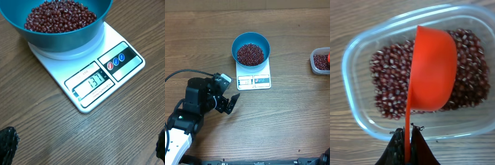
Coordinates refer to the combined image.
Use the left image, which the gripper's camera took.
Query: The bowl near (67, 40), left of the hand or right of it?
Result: left
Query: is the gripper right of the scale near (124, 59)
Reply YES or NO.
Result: NO
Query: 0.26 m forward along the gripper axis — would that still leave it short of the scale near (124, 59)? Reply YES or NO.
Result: NO
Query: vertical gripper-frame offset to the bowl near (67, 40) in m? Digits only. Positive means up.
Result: 0.035
